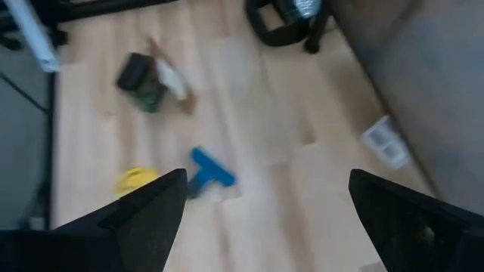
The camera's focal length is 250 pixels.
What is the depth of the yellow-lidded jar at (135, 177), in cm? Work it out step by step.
True size ≈ 4.4 cm
Edge pixels: (114, 189), (153, 168)
Size in the image = √((153 - 114)² + (189 - 168)²) = 44 px
Depth = focal length × true size / size in the image = 250 × 4.4 / 44 = 25.0 cm
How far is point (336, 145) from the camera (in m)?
0.378
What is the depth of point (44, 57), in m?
0.419
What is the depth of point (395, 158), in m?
0.355
